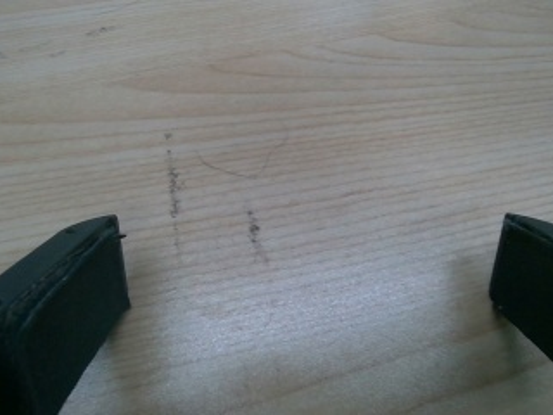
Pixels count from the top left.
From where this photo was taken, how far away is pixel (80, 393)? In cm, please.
8.6 centimeters
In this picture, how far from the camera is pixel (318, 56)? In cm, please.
13.5 centimeters
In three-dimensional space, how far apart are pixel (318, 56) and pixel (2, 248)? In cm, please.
11.8 centimeters
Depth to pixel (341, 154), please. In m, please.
0.117 meters
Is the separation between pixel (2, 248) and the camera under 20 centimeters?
yes
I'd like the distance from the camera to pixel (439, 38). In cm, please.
14.0 centimeters
